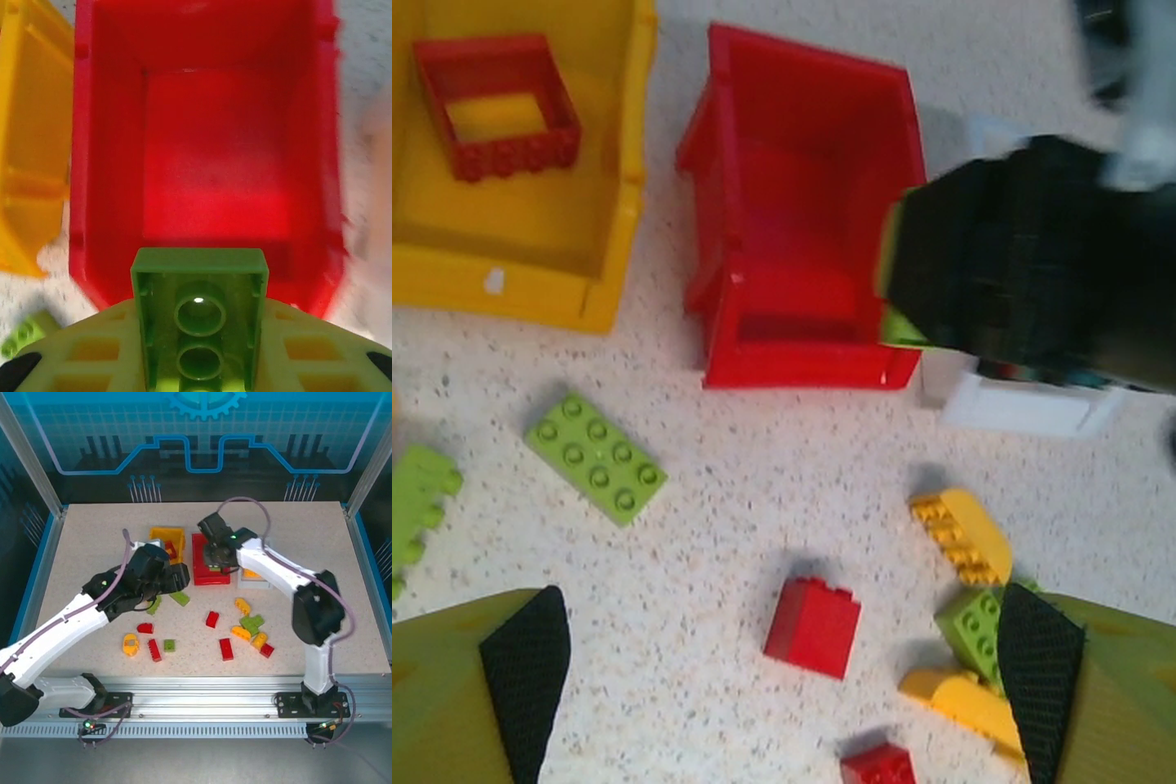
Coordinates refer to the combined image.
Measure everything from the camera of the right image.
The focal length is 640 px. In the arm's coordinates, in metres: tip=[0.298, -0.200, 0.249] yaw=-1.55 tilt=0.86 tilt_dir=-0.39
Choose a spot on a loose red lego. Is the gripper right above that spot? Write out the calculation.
Loose red lego: pixel (812, 625)
Going straight down, the gripper lands at: (578, 596)
Offset right in the image ≈ 0.108 m
Offset up in the image ≈ -0.013 m
Image right, in the arm's axes = (cos(yaw), sin(yaw)) = (cos(-1.55), sin(-1.55)) = (0.021, -1.000)
Image up, in the arm's axes = (-sin(yaw), cos(yaw)) = (1.000, 0.021)
Move = offset right * image right + offset up * image up = 0.108 * (0.021, -1.000) + (-0.013) * (1.000, 0.021) = (-0.011, -0.108) m
Target = tip + move = (0.298, -0.200) + (-0.011, -0.108) = (0.287, -0.308) m
Distance to move = sqrt((-0.011)^2 + (-0.108)^2) = 0.109 m
Lined up (within 0.02 m)? 0.109 >= 0.02, so no
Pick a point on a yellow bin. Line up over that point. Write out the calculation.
Yellow bin: pixel (480, 243)
Going straight down, the gripper lands at: (578, 596)
Offset right in the image ≈ -0.064 m
Offset up in the image ≈ 0.170 m
Image right, in the arm's axes = (cos(yaw), sin(yaw)) = (cos(-1.55), sin(-1.55)) = (0.021, -1.000)
Image up, in the arm's axes = (-sin(yaw), cos(yaw)) = (1.000, 0.021)
Move = offset right * image right + offset up * image up = -0.064 * (0.021, -1.000) + 0.170 * (1.000, 0.021) = (0.169, 0.068) m
Target = tip + move = (0.298, -0.200) + (0.169, 0.068) = (0.467, -0.132) m
Distance to move = sqrt(0.169^2 + 0.068^2) = 0.182 m
Lined up to begin with (within 0.02 m)? 0.182 >= 0.02, so no
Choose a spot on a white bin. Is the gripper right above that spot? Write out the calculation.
White bin: pixel (1022, 404)
Going straight down, the gripper lands at: (578, 596)
Offset right in the image ≈ 0.240 m
Offset up in the image ≈ 0.110 m
Image right, in the arm's axes = (cos(yaw), sin(yaw)) = (cos(-1.55), sin(-1.55)) = (0.021, -1.000)
Image up, in the arm's axes = (-sin(yaw), cos(yaw)) = (1.000, 0.021)
Move = offset right * image right + offset up * image up = 0.240 * (0.021, -1.000) + 0.110 * (1.000, 0.021) = (0.115, -0.238) m
Target = tip + move = (0.298, -0.200) + (0.115, -0.238) = (0.413, -0.438) m
Distance to move = sqrt(0.115^2 + (-0.238)^2) = 0.264 m
Lined up (within 0.02 m)? 0.264 >= 0.02, so no
